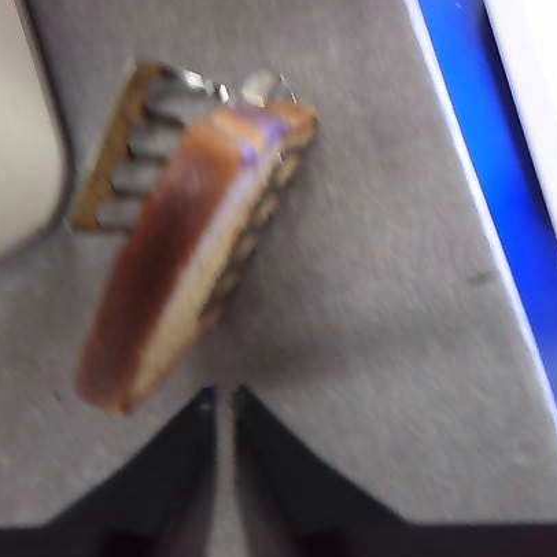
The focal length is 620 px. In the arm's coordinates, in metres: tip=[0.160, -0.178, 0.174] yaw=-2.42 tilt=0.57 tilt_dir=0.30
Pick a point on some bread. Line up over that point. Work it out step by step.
Bread: pixel (169, 276)
Spot straight below the gripper: (415, 296)
Gap right in the image ≈ -0.035 m
Gap up in the image ≈ 0.023 m
Image right, in the arm's axes = (cos(yaw), sin(yaw)) = (cos(-2.42), sin(-2.42)) = (-0.751, -0.661)
Image up, in the arm's axes = (-sin(yaw), cos(yaw)) = (0.661, -0.751)
Move = gap right · image right + gap up · image up = -0.035 · (-0.751, -0.661) + 0.023 · (0.661, -0.751) = (0.041, 0.006) m
Goal = tip + move = (0.160, -0.178) + (0.041, 0.006) = (0.201, -0.172) m
Length of the move = √(0.041² + 0.006²) = 0.041 m
Lined up before the move (within 0.02 m)? 0.041 ≥ 0.02, so no
